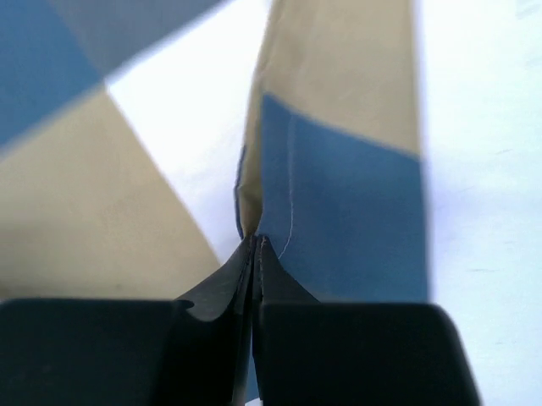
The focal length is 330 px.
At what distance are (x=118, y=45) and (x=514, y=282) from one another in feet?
1.086

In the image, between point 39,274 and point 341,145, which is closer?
point 341,145

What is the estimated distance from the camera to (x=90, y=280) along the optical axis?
0.858ft

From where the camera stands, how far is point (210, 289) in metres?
0.087

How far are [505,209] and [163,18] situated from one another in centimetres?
27.3

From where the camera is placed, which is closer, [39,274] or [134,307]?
[134,307]

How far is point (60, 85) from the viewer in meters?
0.238

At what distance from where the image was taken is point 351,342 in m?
0.031

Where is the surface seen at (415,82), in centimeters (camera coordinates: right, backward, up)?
(9.7, -22.2, 8.5)

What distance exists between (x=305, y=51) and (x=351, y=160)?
0.265 feet

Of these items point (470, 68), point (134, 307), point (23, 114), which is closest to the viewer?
point (134, 307)

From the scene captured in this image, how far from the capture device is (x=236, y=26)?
0.224m

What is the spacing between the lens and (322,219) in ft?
0.789

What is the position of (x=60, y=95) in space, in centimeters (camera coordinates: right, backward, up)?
(-15.4, -24.0, 8.3)

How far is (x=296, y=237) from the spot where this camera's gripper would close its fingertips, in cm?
9.7

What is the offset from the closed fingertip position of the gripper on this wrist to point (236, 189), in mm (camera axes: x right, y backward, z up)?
(-19, -92, 30)

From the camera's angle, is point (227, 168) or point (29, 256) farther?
point (29, 256)

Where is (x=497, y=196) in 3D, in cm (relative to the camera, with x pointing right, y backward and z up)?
(15.9, -23.0, 0.8)

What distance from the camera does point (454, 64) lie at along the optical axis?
21.9cm

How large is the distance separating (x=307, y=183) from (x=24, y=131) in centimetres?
21.4

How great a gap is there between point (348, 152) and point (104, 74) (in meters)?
0.182

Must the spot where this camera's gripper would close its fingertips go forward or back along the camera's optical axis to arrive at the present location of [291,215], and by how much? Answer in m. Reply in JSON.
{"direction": "forward", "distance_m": 0.092}

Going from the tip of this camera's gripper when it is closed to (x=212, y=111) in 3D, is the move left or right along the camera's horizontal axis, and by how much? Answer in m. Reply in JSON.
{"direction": "left", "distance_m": 0.035}

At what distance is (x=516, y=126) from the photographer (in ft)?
0.730

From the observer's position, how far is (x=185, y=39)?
22.7 centimetres

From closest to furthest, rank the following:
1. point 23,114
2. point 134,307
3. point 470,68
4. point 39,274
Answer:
point 134,307, point 470,68, point 23,114, point 39,274

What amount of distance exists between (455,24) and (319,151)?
0.120 meters
